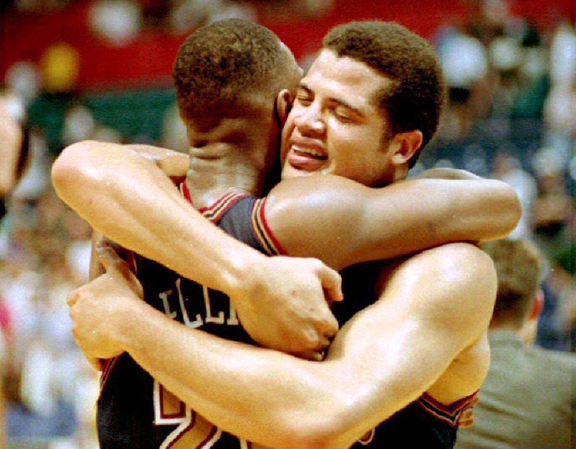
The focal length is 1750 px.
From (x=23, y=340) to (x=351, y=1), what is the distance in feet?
23.5

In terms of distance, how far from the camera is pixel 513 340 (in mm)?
7121

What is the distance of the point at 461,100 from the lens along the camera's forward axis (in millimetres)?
16906

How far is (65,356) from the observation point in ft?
55.1

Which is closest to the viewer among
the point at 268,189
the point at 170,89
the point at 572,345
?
the point at 268,189

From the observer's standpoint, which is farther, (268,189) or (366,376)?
(268,189)

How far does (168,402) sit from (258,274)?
57 cm

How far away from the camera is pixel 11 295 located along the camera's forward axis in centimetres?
1816

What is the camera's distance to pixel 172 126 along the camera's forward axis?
21.1 meters

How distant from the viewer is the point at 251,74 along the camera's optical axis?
4.17m

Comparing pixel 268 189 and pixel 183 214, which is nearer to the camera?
pixel 183 214

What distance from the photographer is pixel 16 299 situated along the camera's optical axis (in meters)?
18.1

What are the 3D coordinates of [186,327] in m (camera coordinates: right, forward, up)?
(-0.22, 3.86, -0.23)

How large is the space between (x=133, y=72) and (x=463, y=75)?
7.76 m

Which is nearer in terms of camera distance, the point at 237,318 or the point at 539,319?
the point at 237,318

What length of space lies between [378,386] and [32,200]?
19178 millimetres

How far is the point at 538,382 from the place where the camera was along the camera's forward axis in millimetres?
7027

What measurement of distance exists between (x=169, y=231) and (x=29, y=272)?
1534 centimetres

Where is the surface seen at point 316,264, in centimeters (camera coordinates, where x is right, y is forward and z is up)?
(6, 356, -8)

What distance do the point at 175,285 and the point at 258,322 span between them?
473mm

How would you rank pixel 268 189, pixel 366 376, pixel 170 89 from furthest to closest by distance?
pixel 170 89
pixel 268 189
pixel 366 376

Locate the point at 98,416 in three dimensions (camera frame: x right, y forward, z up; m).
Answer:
(-0.46, 4.24, -0.47)

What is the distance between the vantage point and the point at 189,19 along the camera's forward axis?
2441 centimetres
